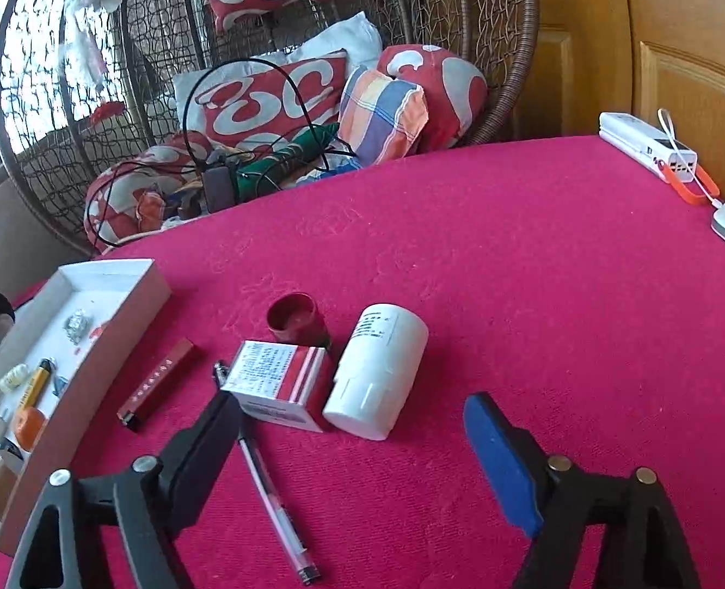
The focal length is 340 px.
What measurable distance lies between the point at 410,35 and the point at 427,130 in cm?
49.1

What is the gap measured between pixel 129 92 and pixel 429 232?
882mm

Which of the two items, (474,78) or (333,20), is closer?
(474,78)

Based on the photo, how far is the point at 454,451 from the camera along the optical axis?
139 mm

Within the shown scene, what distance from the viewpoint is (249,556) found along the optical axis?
0.377ft

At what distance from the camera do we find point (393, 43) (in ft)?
2.167

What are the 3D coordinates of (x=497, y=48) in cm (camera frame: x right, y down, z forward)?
(21.6, -38.8, 39.2)

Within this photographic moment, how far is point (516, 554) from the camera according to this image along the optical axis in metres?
0.096

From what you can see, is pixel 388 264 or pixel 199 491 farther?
pixel 388 264

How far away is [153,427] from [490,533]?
0.674ft

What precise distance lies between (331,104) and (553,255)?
2.104 ft

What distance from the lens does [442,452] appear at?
0.140 meters

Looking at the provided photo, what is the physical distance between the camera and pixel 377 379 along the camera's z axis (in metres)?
0.140

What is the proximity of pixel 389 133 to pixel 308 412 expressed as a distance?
1.165 ft

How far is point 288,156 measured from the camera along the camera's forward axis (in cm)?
53.9

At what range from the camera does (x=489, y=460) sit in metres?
0.086

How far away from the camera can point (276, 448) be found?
158 mm

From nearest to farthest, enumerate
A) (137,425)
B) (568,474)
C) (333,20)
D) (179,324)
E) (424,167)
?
(568,474) < (137,425) < (179,324) < (424,167) < (333,20)

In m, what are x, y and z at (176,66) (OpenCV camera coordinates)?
(-0.518, -0.652, 0.675)

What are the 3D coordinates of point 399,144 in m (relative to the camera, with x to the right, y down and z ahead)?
(0.046, -0.182, 0.379)

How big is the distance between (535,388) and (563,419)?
0.075ft

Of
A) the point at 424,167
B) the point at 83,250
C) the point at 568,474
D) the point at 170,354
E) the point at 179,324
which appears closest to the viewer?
the point at 568,474

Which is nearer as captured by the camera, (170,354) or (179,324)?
(170,354)
